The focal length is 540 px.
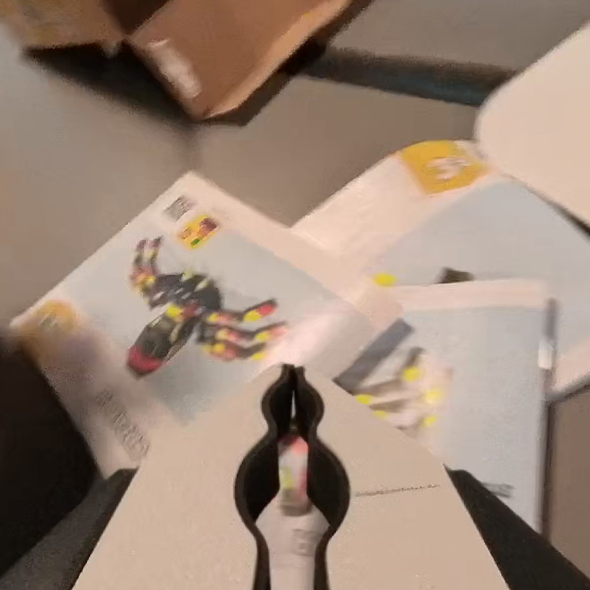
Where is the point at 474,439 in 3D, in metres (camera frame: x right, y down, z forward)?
(0.048, 0.040, 0.139)

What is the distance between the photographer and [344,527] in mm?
78

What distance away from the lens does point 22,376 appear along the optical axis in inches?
8.50

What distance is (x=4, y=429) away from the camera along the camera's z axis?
0.201 m

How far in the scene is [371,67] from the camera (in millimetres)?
268

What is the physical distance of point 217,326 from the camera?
0.197 m

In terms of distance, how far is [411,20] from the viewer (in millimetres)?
279

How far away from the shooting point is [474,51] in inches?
9.94

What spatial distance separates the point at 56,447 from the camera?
0.189 meters

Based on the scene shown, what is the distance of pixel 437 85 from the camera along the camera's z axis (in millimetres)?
247
